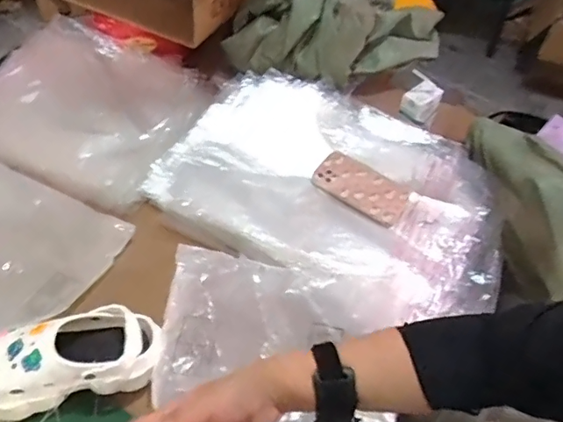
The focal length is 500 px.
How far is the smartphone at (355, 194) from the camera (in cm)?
87.4
